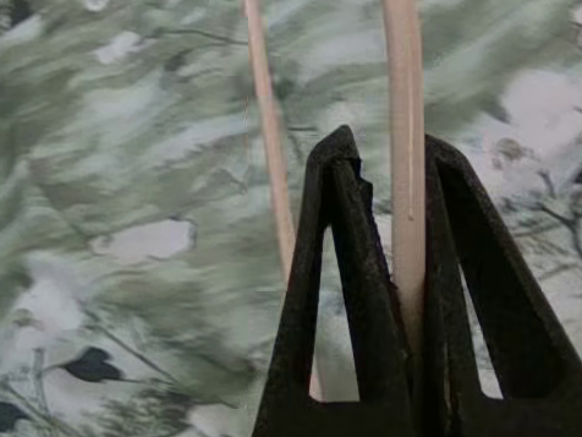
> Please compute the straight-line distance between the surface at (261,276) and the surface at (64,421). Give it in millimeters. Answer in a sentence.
The surface at (261,276) and the surface at (64,421) sit about 90 millimetres from each other.
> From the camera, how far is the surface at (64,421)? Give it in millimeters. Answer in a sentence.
The distance from the camera to the surface at (64,421) is 297 millimetres.
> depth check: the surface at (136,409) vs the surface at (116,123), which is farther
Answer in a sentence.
Of the pair the surface at (136,409) and the surface at (116,123), the one farther out is the surface at (116,123).
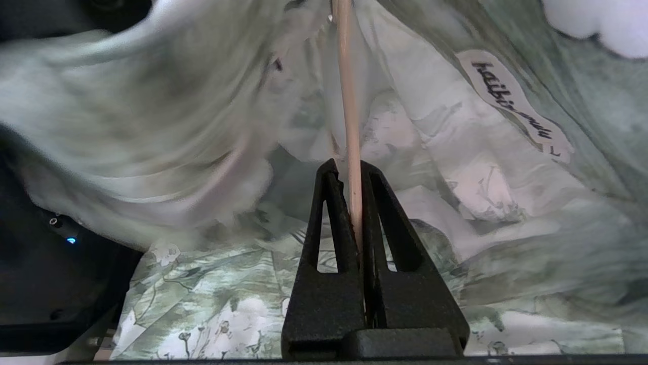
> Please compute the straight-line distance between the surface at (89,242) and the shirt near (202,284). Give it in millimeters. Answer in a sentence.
The surface at (89,242) and the shirt near (202,284) sit about 153 millimetres from each other.
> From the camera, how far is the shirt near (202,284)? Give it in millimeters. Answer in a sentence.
The distance from the camera to the shirt near (202,284) is 306 millimetres.
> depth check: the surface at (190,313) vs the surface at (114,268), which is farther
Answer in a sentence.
Of the pair the surface at (190,313) and the surface at (114,268), the one farther out is the surface at (114,268).
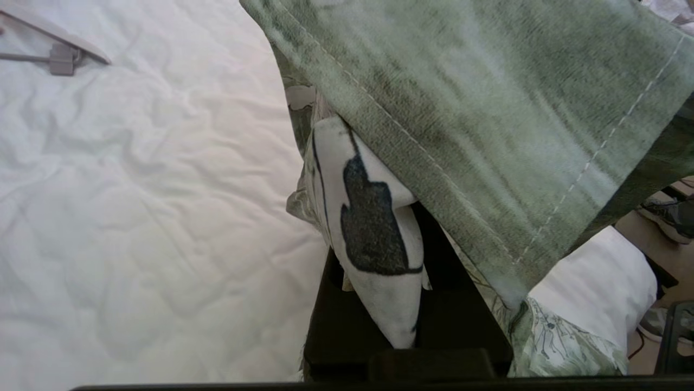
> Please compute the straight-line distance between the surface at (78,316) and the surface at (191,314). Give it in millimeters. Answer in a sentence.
The surface at (78,316) and the surface at (191,314) sit about 112 millimetres from each other.
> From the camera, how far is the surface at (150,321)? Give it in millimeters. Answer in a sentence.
The distance from the camera to the surface at (150,321) is 363 millimetres.
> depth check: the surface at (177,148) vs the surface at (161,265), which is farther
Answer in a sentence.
Of the pair the surface at (177,148) and the surface at (161,265), the one farther out is the surface at (177,148).
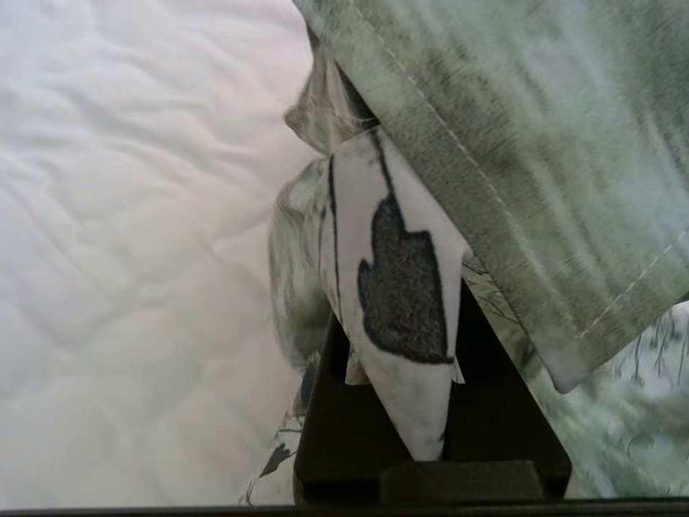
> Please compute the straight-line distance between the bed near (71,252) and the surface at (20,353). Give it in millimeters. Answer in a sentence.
The bed near (71,252) and the surface at (20,353) sit about 71 millimetres from each other.
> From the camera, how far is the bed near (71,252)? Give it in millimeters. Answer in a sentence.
The distance from the camera to the bed near (71,252) is 320 millimetres.
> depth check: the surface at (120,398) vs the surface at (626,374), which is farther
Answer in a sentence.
Of the pair the surface at (120,398) and the surface at (626,374), the one farther out is the surface at (626,374).
